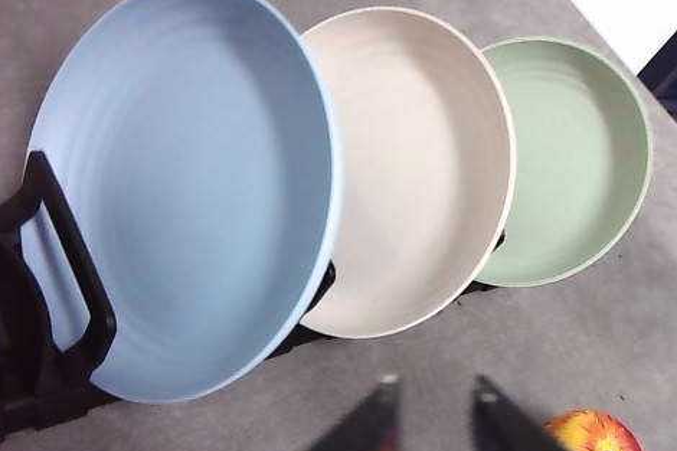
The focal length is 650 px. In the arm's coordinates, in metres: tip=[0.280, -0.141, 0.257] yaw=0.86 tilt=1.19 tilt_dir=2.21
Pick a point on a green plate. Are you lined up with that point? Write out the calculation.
Green plate: at (578, 114)
Going straight down, the gripper lands: below the picture
Gap right in the picture ≈ 0.185 m
Gap up in the picture ≈ 0.383 m
Picture right, in the arm's axes = (cos(yaw), sin(yaw)) = (cos(0.86), sin(0.86)) = (0.652, 0.758)
Picture up, in the arm's axes = (-sin(yaw), cos(yaw)) = (-0.758, 0.652)
Move = gap right × picture right + gap up × picture up = 0.185 × (0.652, 0.758) + 0.383 × (-0.758, 0.652) = (-0.170, 0.390) m
New position = tip + move = (0.280, -0.141) + (-0.170, 0.390) = (0.110, 0.249) m
Distance to move = √((-0.170)² + 0.390²) = 0.425 m
Lined up (within 0.02 m)? 0.425 ≥ 0.02, so no
